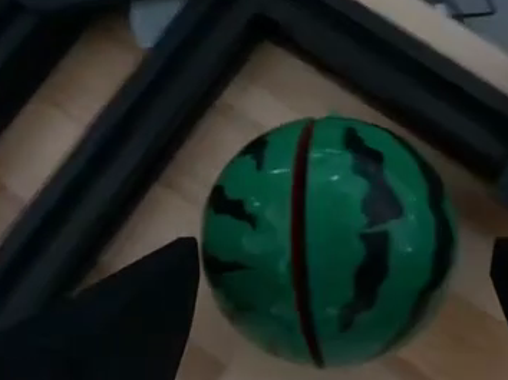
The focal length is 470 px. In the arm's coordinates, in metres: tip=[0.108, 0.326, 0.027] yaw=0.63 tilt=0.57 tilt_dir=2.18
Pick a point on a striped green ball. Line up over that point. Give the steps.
Striped green ball: pixel (330, 240)
Spot straight below the gripper: (349, 264)
Offset right in the picture ~ -0.005 m
Offset up in the picture ~ 0.005 m
Picture right, in the arm's axes = (cos(yaw), sin(yaw)) = (cos(0.63), sin(0.63)) = (0.808, 0.589)
Picture up, in the arm's axes = (-sin(yaw), cos(yaw)) = (-0.589, 0.808)
Move = offset right * picture right + offset up * picture up = -0.005 * (0.808, 0.589) + 0.005 * (-0.589, 0.808) = (-0.007, 0.001) m
Target = tip + move = (0.108, 0.326) + (-0.007, 0.001) = (0.101, 0.327) m
Length of the move = sqrt((-0.007)**2 + 0.001**2) = 0.007 m
Lined up already (within 0.02 m)? 0.007 < 0.02, so yes
